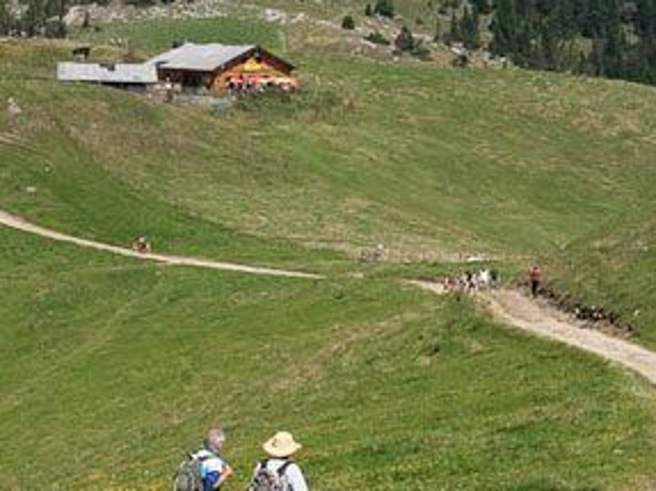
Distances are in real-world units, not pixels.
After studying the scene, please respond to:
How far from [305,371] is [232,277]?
23.7 m

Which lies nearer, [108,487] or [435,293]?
[108,487]

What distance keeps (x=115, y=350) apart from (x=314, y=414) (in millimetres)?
19408

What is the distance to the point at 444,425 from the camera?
3610 cm

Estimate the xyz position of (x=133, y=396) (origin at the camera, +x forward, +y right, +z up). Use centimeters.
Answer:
(5293, -762, -591)

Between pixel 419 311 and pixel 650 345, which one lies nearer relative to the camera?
pixel 650 345

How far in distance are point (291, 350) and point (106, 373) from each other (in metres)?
8.48

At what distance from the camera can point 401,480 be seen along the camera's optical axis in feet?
90.9

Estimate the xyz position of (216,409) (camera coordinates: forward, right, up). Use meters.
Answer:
(47.95, -3.98, -5.83)

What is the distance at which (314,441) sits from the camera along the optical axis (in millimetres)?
37541

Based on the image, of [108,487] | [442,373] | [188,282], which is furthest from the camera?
[188,282]

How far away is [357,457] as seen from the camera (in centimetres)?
3216

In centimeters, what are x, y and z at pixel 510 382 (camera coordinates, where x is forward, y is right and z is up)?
(4160, 557, -420)

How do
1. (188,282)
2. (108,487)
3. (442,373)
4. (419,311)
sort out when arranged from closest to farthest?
1. (108,487)
2. (442,373)
3. (419,311)
4. (188,282)

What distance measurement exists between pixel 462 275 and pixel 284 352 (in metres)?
21.6

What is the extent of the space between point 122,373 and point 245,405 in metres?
10.7

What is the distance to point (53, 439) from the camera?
160 feet

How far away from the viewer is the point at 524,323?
54.8 metres

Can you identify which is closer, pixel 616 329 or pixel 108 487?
pixel 108 487

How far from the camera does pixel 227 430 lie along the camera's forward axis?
43.9 metres

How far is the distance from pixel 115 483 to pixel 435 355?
1584cm

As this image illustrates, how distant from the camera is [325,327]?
57500 mm

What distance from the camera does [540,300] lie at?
62562 millimetres
